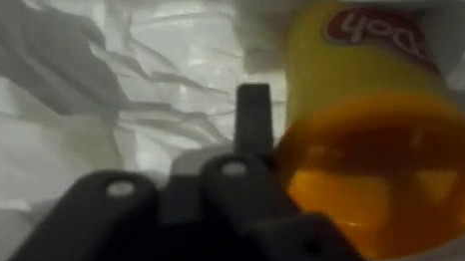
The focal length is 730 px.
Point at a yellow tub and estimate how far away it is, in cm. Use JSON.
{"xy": [354, 68], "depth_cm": 16.7}
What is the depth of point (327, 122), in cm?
15.6
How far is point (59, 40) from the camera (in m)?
0.207
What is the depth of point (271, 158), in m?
0.131
